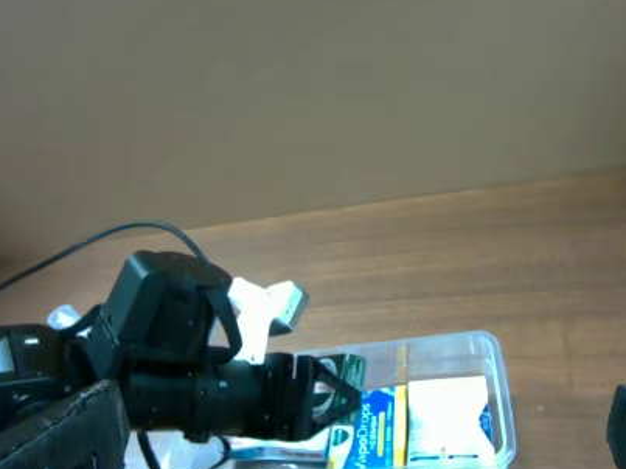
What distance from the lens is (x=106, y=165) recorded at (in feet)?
3.038

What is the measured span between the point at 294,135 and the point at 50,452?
2.466 ft

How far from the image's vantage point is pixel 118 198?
3.193ft

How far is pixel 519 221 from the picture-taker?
0.708 metres

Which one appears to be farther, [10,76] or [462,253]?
[10,76]

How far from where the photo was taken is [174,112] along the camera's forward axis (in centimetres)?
82.3

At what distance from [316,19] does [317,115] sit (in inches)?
5.73

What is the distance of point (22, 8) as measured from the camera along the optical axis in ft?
2.485

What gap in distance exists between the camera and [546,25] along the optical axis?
608 mm

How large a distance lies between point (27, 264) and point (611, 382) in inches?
41.93

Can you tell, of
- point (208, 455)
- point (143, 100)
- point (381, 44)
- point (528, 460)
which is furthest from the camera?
point (143, 100)

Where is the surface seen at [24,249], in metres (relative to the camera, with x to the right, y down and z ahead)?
(-0.590, 0.029, 1.125)

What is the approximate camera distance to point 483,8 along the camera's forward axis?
0.614 metres

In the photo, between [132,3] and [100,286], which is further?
[100,286]

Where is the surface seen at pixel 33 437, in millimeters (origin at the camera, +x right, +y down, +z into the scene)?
(-37, 27, 74)

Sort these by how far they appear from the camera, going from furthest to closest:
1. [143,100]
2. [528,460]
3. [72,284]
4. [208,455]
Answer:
[72,284] > [143,100] > [208,455] > [528,460]

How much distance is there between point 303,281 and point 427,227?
207 mm

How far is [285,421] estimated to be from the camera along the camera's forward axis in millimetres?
390

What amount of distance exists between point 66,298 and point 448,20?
0.783 metres

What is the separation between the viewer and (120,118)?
852 millimetres

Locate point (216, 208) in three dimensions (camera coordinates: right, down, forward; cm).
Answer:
(-17.0, -4.7, 94.3)

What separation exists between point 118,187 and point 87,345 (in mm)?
641

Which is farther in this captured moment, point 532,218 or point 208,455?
point 532,218
